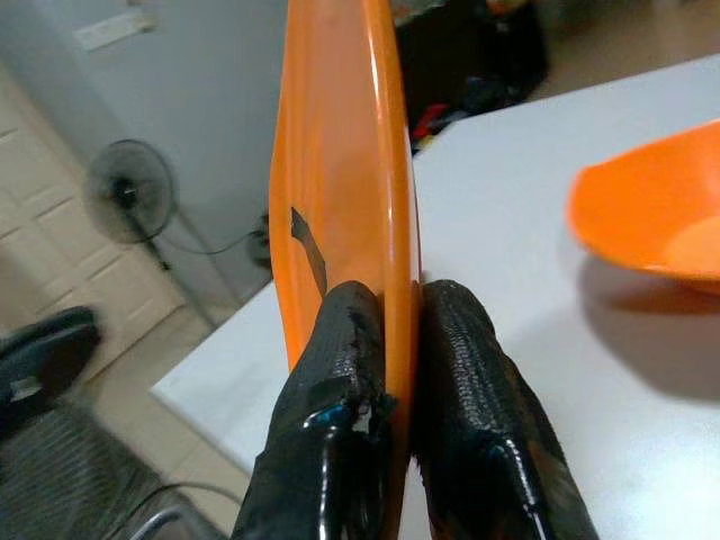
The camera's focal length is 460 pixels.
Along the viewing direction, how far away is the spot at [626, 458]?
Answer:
approx. 21.7 centimetres
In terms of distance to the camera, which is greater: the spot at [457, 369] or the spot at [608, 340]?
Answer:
the spot at [608, 340]
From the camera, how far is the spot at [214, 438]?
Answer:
approx. 38.3 centimetres
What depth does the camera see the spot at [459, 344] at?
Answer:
approx. 6.8 centimetres
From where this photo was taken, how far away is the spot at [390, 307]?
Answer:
approx. 6.8 centimetres
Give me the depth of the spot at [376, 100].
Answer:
approx. 7.6 centimetres
